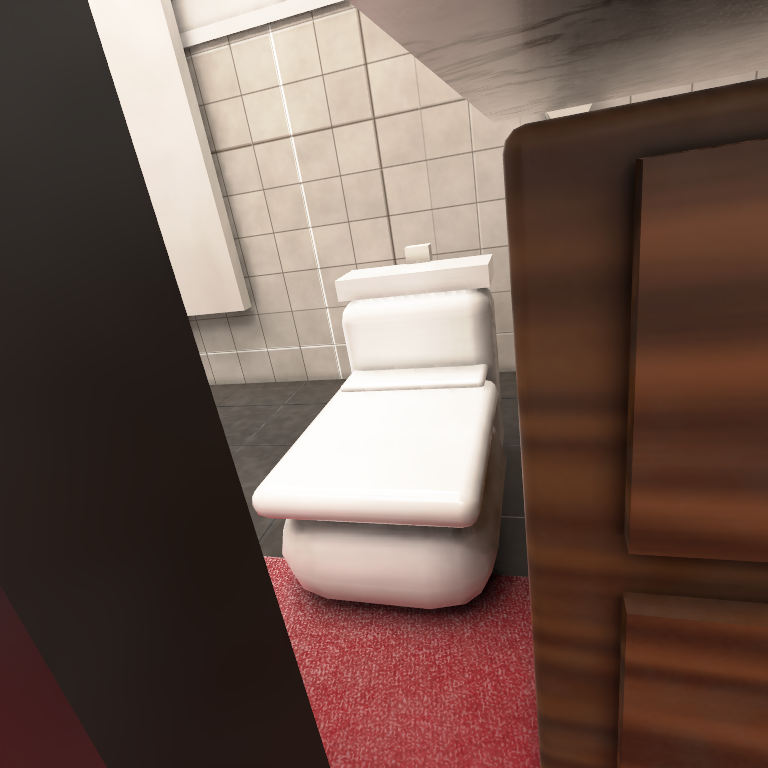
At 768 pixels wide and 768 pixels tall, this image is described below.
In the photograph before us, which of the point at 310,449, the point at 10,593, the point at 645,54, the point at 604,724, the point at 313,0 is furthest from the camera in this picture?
the point at 313,0

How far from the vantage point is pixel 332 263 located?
182.5cm

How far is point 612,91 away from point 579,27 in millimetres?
539

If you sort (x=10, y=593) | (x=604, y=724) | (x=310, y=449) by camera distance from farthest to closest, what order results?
(x=310, y=449) > (x=604, y=724) > (x=10, y=593)

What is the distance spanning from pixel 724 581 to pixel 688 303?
6.16 inches

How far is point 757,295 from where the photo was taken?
0.606ft

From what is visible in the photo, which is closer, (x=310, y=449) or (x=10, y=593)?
(x=10, y=593)

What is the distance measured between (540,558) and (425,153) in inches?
61.35

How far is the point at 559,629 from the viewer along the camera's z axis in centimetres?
29.5

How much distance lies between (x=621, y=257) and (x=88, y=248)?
0.196m

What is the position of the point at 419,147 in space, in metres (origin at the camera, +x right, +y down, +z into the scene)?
(0.114, -0.760, 1.588)

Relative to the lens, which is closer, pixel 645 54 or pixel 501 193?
pixel 645 54

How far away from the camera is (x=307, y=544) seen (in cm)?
83.5

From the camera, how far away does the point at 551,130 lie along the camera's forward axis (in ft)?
0.640

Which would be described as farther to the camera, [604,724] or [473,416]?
[473,416]

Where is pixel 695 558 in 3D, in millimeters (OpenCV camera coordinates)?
(159, 89, 252)

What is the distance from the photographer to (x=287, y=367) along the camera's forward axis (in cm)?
206.3

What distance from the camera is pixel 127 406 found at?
0.084m

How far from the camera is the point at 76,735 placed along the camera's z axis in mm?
76

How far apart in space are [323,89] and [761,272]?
67.43 inches

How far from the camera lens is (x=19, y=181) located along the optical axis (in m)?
0.068

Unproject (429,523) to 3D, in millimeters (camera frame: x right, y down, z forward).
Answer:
(67, 205, 725)

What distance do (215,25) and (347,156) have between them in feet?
1.891
